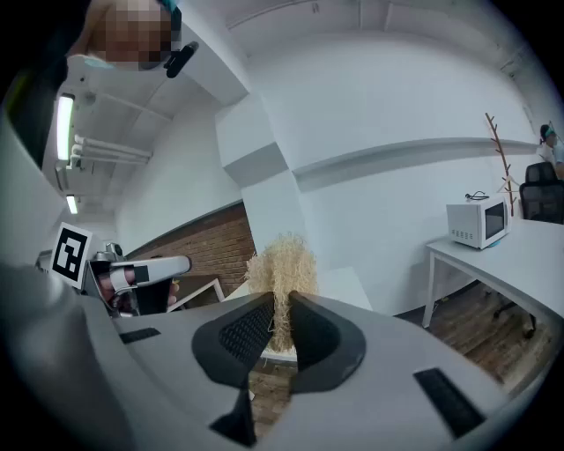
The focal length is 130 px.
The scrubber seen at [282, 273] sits 10.7 cm from the camera.
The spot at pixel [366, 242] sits 83.0 cm from the camera.
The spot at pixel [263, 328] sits 8.5 cm from the camera.
